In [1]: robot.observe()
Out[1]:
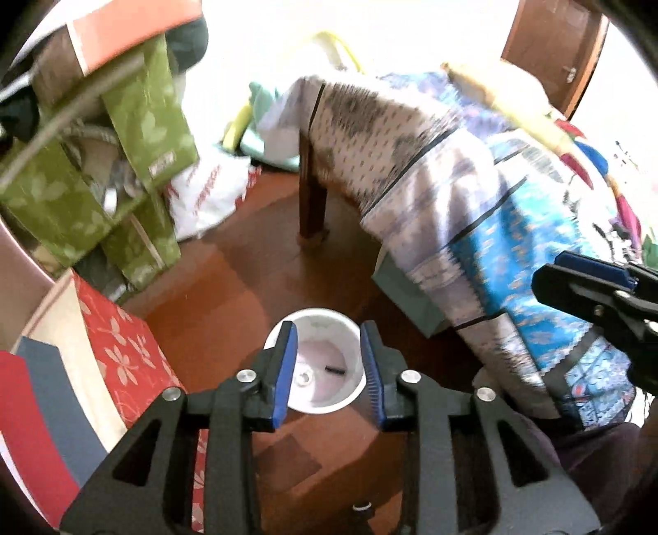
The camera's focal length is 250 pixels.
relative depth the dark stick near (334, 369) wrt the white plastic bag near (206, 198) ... -0.124 meters.
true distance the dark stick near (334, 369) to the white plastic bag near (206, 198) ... 0.603 meters.
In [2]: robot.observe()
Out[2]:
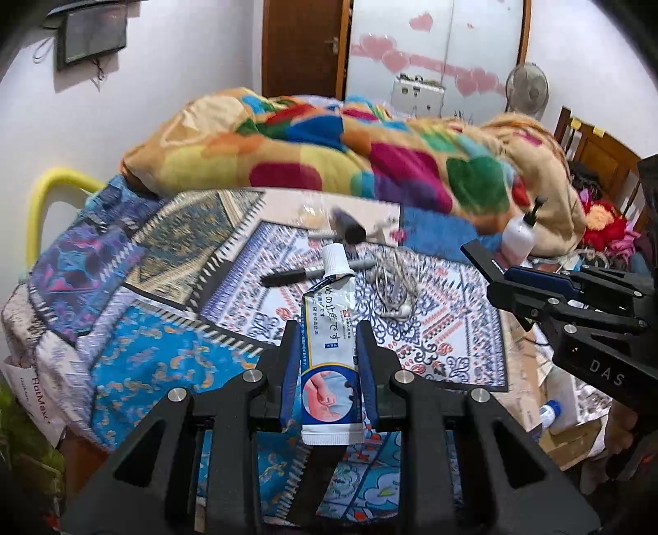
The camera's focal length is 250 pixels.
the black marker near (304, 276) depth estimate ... 0.275 meters.
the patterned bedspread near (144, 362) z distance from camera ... 0.191 meters.
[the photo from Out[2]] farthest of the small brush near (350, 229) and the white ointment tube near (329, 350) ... The small brush.
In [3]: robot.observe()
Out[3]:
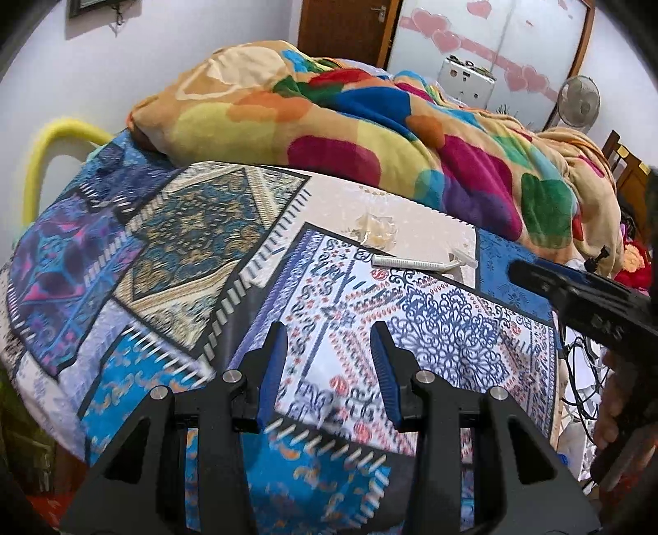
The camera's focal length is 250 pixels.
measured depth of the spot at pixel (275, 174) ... 0.303 meters.
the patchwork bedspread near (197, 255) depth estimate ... 0.223 meters.
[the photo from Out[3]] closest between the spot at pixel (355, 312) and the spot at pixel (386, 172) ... The spot at pixel (355, 312).
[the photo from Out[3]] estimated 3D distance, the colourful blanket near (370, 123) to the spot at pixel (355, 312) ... 0.299 meters.
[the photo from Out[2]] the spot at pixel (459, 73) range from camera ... 1.411 meters.
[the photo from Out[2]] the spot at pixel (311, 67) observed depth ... 1.994 meters.
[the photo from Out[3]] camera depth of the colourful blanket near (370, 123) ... 0.346 meters.
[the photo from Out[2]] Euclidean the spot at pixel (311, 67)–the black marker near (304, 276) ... 2.684 meters.
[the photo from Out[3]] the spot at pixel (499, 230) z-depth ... 0.322 meters.
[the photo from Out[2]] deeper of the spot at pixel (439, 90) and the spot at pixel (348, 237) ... The spot at pixel (439, 90).
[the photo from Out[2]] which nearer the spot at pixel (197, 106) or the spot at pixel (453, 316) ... The spot at pixel (453, 316).
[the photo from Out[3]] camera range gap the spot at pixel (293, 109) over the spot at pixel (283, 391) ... 0.169 meters.
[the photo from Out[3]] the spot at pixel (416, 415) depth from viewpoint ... 0.064 meters.
